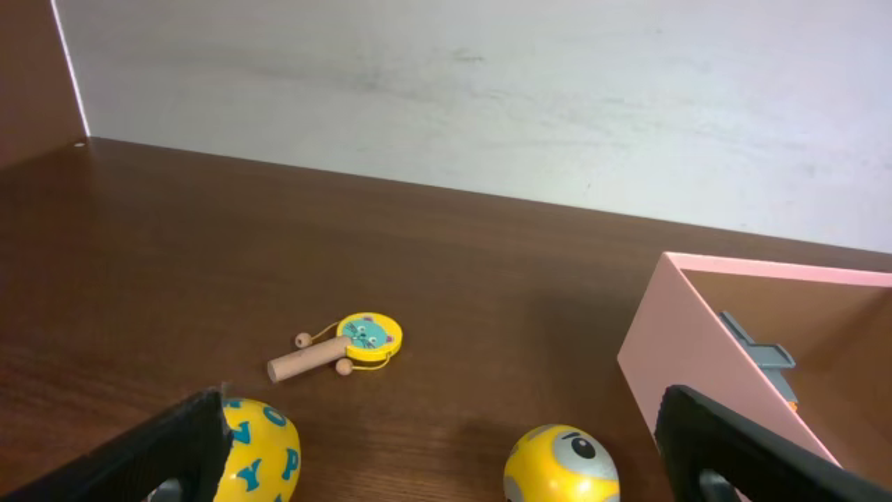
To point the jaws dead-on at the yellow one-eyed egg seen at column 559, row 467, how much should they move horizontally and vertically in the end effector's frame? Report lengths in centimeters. Move 5.4 cm right and 11.5 cm down.
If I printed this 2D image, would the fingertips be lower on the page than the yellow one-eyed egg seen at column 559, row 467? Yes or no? No.
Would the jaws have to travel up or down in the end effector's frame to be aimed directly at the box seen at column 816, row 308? It's down in the gripper's frame.
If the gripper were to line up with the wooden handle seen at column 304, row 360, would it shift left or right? left
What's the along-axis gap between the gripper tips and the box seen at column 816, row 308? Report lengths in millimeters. 215 mm ahead.
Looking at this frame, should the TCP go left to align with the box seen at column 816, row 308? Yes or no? no
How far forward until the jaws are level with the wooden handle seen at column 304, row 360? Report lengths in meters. Still 0.172 m.
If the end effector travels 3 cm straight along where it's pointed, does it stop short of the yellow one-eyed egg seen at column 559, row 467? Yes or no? yes
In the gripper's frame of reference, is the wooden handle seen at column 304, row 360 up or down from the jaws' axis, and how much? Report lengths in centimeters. It's 12.9 cm down.
